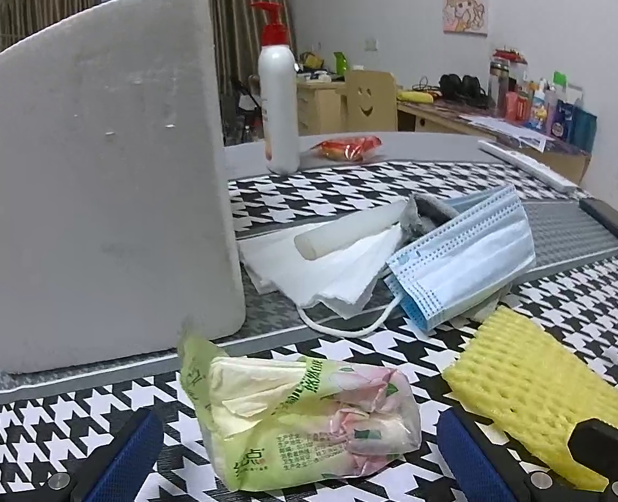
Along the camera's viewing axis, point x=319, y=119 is 1.75 m out.
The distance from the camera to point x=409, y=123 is 1.08 m.
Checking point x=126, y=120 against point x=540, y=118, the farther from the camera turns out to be point x=540, y=118.
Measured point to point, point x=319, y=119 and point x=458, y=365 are 1.80 m apart.
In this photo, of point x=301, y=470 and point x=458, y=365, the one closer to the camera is point x=301, y=470.
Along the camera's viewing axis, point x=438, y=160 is 0.43 m out.
